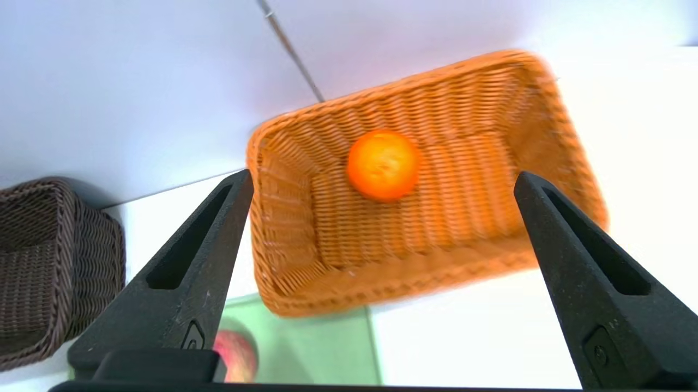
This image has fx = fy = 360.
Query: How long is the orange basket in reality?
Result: about 29.0 cm
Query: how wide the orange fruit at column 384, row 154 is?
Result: about 6.6 cm
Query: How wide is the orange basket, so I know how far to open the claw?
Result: about 19.3 cm
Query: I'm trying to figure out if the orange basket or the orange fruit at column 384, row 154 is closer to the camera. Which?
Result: the orange fruit
